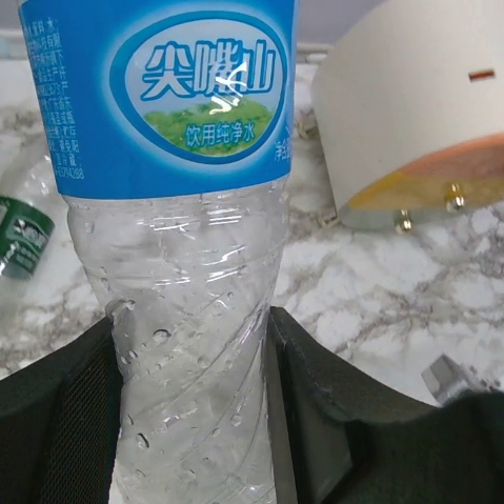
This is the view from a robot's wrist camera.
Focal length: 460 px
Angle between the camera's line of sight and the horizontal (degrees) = 61
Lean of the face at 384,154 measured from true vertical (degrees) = 7
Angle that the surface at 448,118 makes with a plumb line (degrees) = 42
